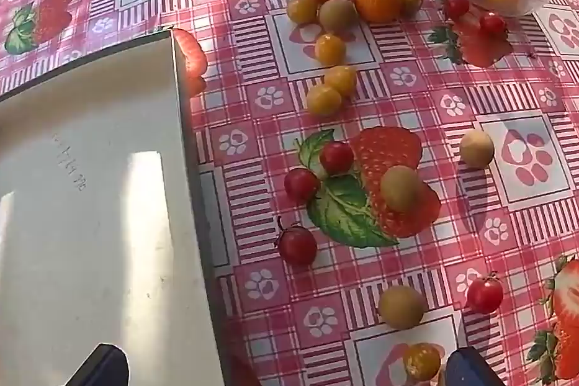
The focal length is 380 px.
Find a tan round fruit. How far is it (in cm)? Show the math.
Location: (403, 305)
Edges: (390, 326), (411, 288)
Size in pixels = sqrt((411 - 390)**2 + (326 - 288)**2) = 43 px
True size ~ 2.4 cm
Distance from the camera = focal length * true size / size in pixels = 380 * 2.4 / 43 = 21.2 cm
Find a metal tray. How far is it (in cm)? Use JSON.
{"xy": [75, 243], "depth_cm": 23.3}
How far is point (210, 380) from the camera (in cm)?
21.6
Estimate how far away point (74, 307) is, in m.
0.226
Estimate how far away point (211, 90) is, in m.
0.256
